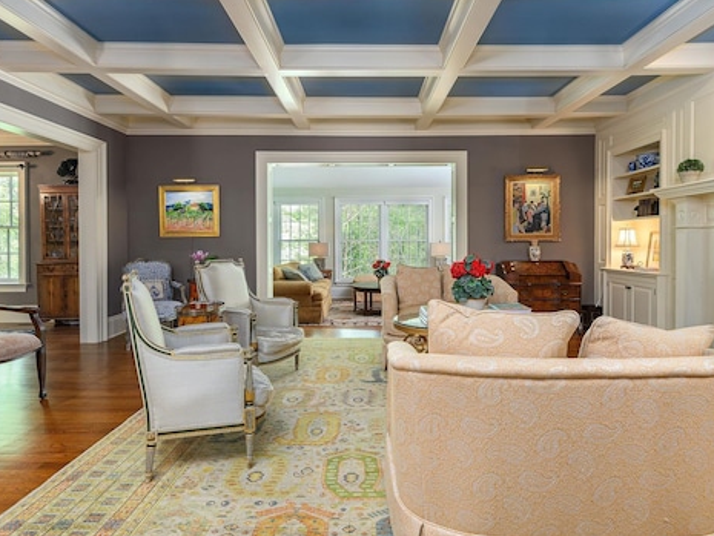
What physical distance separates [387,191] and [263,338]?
7.26m

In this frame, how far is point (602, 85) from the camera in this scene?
4.65m

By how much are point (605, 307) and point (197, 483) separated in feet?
18.3

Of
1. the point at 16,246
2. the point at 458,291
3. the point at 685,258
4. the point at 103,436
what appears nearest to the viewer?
the point at 103,436

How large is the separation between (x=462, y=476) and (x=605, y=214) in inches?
228

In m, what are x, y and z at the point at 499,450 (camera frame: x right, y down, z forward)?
(0.44, 0.56, 1.46)

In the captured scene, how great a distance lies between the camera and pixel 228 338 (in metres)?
3.24

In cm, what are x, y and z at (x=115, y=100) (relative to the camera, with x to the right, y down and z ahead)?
(-281, -196, 577)

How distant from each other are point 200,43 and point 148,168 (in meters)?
3.07

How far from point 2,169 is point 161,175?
281 centimetres

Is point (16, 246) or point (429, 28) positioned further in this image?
point (16, 246)

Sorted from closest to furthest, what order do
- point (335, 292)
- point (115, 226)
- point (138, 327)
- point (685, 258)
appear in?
point (138, 327) < point (685, 258) < point (115, 226) < point (335, 292)

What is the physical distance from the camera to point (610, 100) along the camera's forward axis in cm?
569

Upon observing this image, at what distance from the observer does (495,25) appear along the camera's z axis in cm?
375

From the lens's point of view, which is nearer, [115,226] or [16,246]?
[115,226]

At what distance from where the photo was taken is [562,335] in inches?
64.2

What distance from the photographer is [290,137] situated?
671 centimetres

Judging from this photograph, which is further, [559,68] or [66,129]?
[66,129]

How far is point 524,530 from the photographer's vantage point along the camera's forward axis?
4.89ft

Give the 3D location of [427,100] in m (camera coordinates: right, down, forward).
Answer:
(0.78, -1.83, 5.27)

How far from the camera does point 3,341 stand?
3522mm

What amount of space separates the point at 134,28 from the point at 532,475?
414cm

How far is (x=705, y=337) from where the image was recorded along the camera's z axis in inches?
59.7
